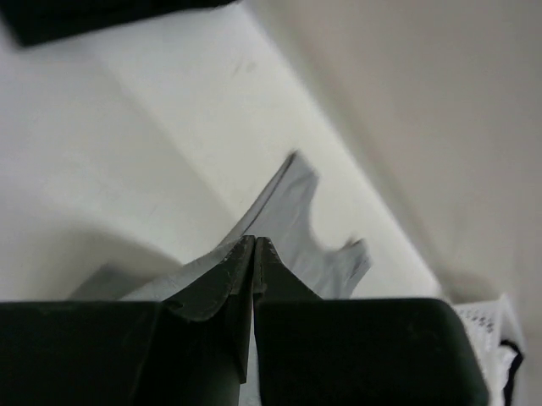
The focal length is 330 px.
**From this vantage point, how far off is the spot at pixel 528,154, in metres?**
0.386 meters

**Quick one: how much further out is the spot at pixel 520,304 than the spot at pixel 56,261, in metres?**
0.441 meters

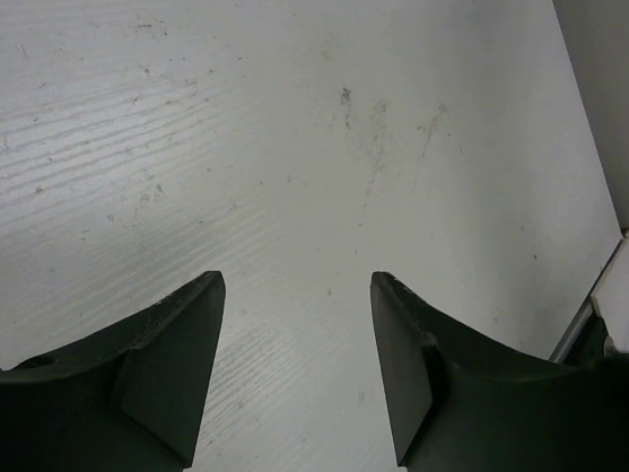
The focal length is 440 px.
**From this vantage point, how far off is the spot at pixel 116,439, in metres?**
0.071 meters

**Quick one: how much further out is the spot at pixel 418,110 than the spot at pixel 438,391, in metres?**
0.232 meters

